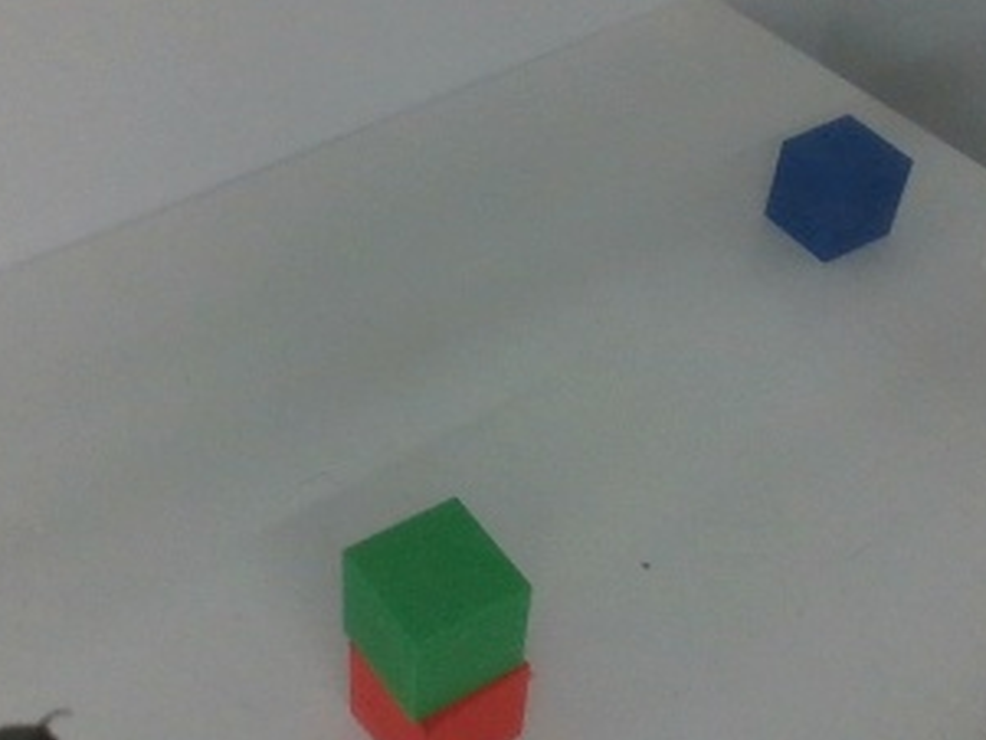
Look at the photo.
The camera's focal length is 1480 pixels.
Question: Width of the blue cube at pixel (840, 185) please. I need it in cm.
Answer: 7.4 centimeters

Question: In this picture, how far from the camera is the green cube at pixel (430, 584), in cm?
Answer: 51.8 centimeters

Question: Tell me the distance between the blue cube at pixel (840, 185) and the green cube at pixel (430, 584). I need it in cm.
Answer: 37.3 centimeters

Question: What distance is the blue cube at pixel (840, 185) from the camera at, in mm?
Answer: 771 millimeters

